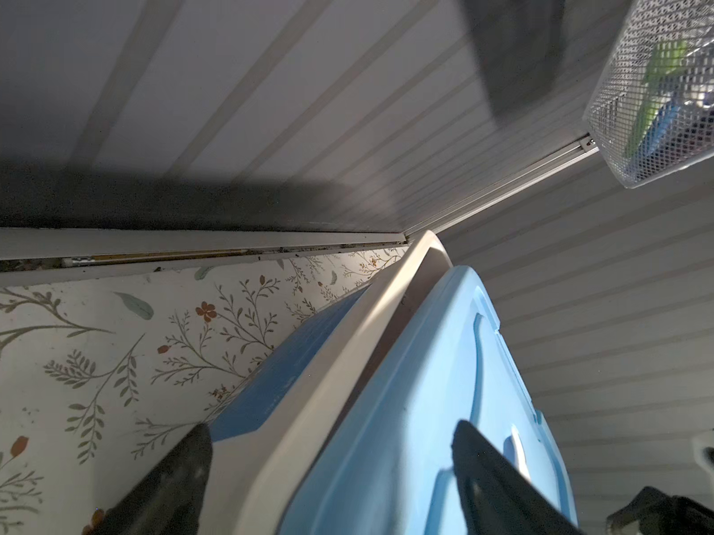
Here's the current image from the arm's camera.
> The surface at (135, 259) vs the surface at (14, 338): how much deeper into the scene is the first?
85 millimetres
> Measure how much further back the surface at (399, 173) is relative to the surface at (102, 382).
233 millimetres
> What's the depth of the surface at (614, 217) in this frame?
677 millimetres
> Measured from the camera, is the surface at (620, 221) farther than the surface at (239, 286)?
Yes
